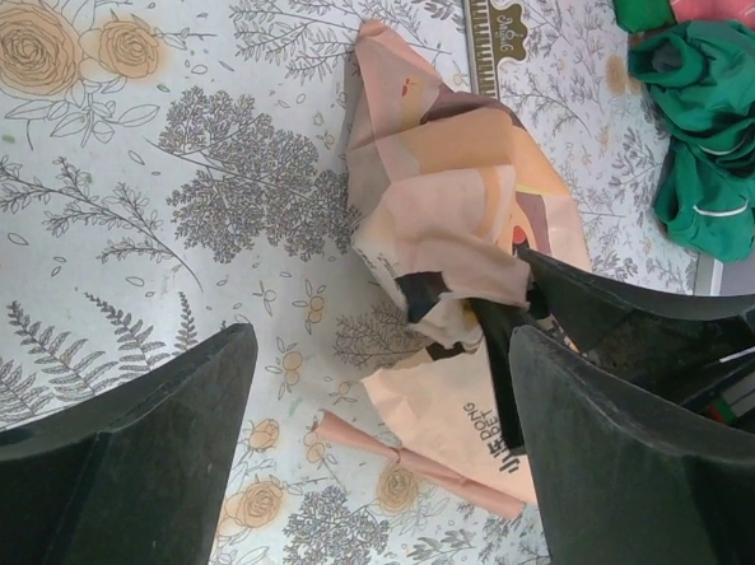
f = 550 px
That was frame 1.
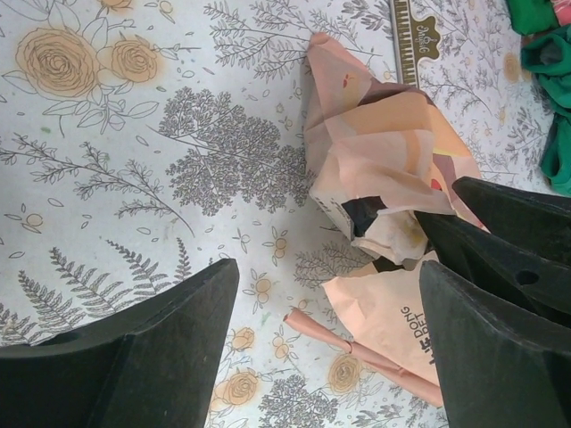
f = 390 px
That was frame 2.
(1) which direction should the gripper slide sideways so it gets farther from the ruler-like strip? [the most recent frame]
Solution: left
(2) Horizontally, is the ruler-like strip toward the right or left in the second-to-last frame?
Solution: right
